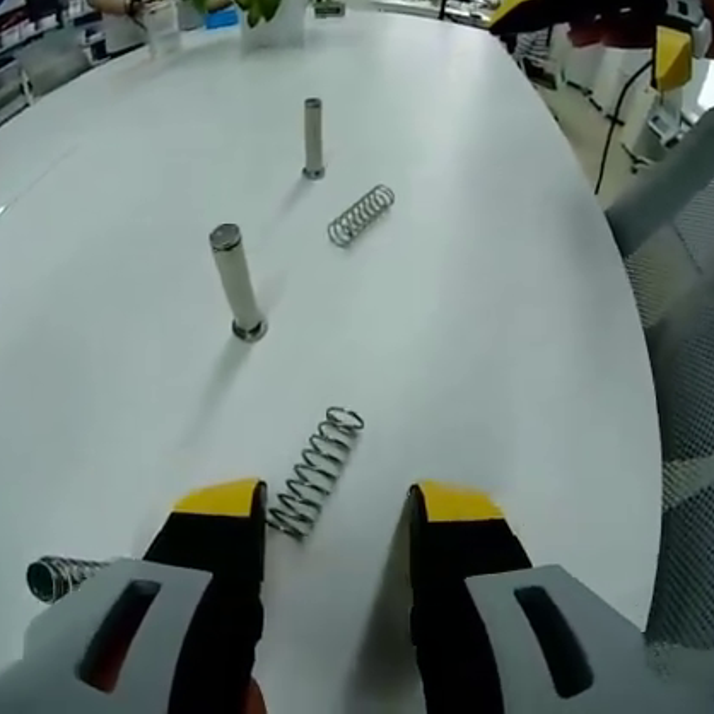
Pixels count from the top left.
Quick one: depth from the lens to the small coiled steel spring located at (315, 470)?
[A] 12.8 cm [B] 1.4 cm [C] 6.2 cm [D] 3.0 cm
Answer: A
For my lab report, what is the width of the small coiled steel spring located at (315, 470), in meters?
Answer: 0.017 m
